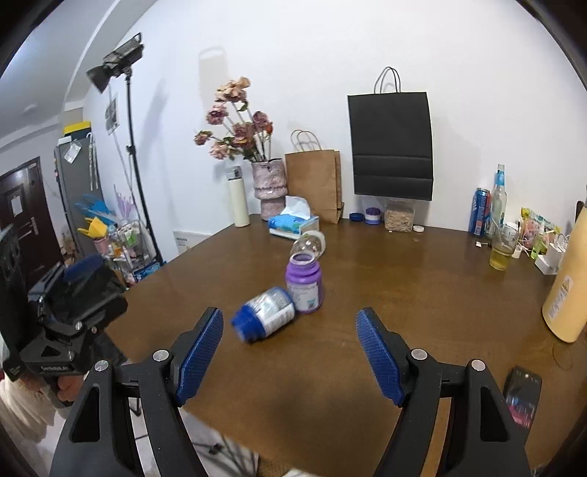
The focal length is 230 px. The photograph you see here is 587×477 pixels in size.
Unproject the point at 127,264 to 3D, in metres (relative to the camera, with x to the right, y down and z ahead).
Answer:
(-1.429, 0.130, 1.605)

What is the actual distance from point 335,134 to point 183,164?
34.71 inches

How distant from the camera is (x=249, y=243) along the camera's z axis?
2.344 ft

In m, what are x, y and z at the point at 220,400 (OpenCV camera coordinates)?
(-0.093, 0.204, 0.243)

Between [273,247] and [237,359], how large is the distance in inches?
15.82

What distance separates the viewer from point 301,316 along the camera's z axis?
15.33 inches

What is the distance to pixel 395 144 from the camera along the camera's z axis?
21.41 inches

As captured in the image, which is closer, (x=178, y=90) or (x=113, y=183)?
(x=178, y=90)

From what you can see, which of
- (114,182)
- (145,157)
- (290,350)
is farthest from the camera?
(114,182)

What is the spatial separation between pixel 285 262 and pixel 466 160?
693 millimetres

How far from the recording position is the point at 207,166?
1.07 meters

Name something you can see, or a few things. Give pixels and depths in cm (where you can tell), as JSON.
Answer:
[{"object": "purple bottle", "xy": [305, 283], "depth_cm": 36.7}, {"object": "clear plastic bottle", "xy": [310, 244]}]

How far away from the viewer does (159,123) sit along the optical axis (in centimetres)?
109.4

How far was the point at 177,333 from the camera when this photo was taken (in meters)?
0.36

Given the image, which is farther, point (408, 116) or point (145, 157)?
point (145, 157)

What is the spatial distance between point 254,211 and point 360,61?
79.4 cm

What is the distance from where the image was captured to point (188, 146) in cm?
106.9

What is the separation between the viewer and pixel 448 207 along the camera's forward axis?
646mm
